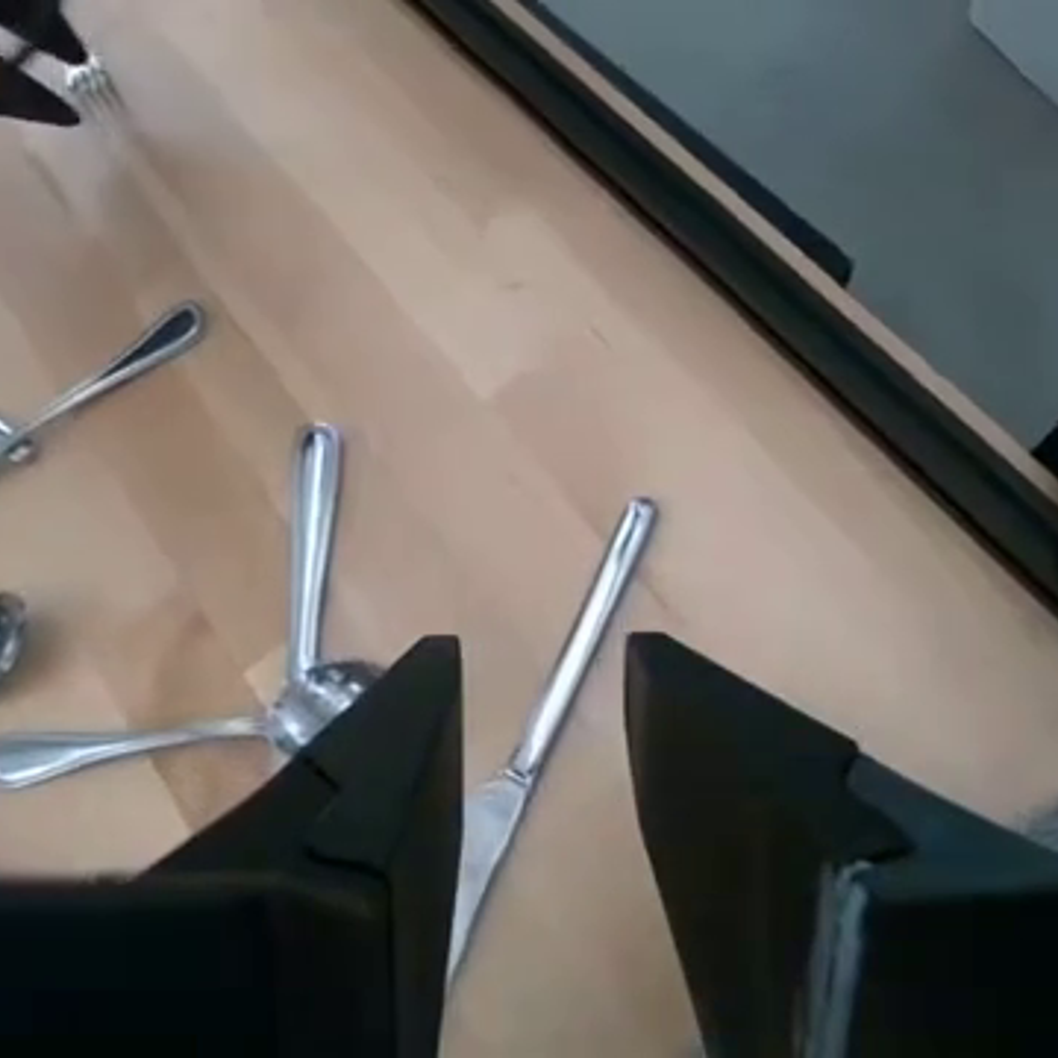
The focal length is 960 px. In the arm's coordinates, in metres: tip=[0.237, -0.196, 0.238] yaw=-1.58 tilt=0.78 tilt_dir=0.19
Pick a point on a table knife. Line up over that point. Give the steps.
Table knife: pixel (542, 706)
Going straight down, the gripper lands at: (620, 845)
Gap right in the picture: about -0.024 m
Gap up in the picture: about 0.048 m
Picture right, in the arm's axes = (cos(yaw), sin(yaw)) = (cos(-1.58), sin(-1.58)) = (-0.009, -1.000)
Picture up, in the arm's axes = (-sin(yaw), cos(yaw)) = (1.000, -0.009)
Move = gap right * picture right + gap up * picture up = -0.024 * (-0.009, -1.000) + 0.048 * (1.000, -0.009) = (0.048, 0.024) m
Target = tip + move = (0.237, -0.196) + (0.048, 0.024) = (0.285, -0.172) m
Length of the move = sqrt(0.048^2 + 0.024^2) = 0.054 m
Lined up to begin with (within 0.02 m)? 0.054 >= 0.02, so no
